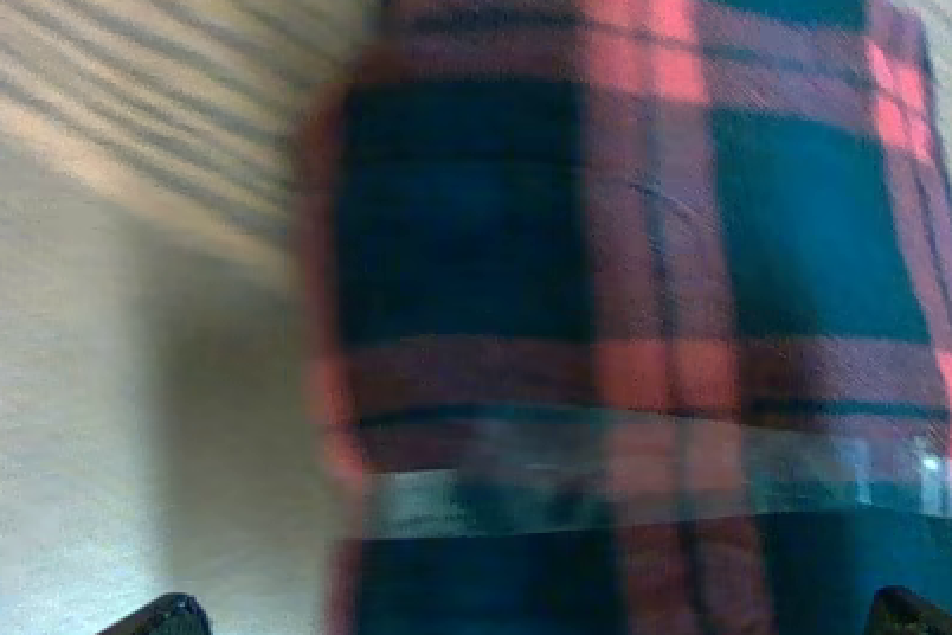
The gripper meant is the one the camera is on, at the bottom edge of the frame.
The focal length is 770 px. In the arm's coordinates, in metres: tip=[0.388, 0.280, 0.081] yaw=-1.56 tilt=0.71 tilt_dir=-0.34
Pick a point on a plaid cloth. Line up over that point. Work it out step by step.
Plaid cloth: at (645, 287)
Going straight down, the gripper lands at: (452, 602)
Offset right in the image ≈ 0.037 m
Offset up in the image ≈ 0.059 m
Image right, in the arm's axes = (cos(yaw), sin(yaw)) = (cos(-1.56), sin(-1.56)) = (0.011, -1.000)
Image up, in the arm's axes = (-sin(yaw), cos(yaw)) = (1.000, 0.011)
Move = offset right × image right + offset up × image up = 0.037 × (0.011, -1.000) + 0.059 × (1.000, 0.011) = (0.059, -0.036) m
Goal = tip + move = (0.388, 0.280) + (0.059, -0.036) = (0.447, 0.244) m
Distance to move = √(0.059² + (-0.036)²) = 0.069 m
Lined up already (within 0.02 m)? 0.069 ≥ 0.02, so no
